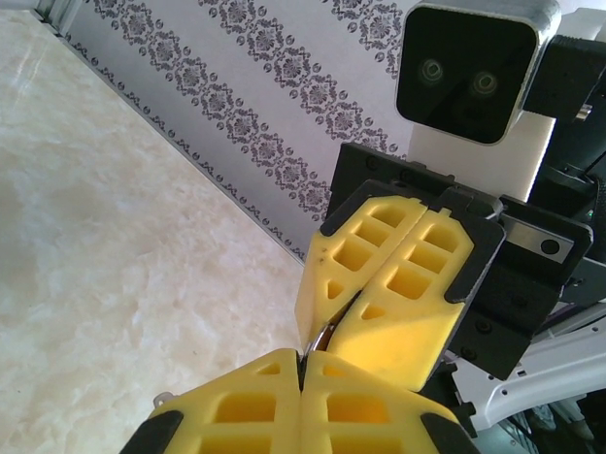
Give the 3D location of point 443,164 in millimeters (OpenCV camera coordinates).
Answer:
(59, -26, 161)

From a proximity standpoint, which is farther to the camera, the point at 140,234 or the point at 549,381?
the point at 140,234

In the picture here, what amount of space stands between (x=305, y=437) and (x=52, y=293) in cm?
35.0

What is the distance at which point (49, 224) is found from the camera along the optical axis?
1.208 feet

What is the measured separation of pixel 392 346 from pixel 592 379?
0.386 m

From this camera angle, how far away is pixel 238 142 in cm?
68.6

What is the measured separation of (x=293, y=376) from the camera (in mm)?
76

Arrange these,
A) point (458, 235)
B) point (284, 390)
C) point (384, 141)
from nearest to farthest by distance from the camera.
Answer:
point (284, 390) → point (458, 235) → point (384, 141)

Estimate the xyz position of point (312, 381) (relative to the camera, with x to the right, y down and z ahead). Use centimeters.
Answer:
(0.2, 3.0, 7.4)

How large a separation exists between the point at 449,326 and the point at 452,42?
0.287ft

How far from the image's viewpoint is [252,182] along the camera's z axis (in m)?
0.714

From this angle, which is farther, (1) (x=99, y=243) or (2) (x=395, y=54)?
(2) (x=395, y=54)

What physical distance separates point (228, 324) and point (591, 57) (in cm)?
41.8

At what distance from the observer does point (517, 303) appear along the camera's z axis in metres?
0.149

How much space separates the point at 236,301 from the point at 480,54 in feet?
1.383

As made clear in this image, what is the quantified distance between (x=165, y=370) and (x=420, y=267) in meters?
0.319

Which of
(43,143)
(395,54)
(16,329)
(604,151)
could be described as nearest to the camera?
(604,151)

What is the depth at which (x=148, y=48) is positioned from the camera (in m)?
0.647

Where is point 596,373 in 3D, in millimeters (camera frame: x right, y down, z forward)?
(286, 143, 369)

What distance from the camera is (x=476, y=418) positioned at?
39.2 cm

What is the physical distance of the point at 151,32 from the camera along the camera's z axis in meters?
0.635

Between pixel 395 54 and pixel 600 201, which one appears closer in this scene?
pixel 600 201

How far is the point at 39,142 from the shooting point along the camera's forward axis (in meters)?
0.425
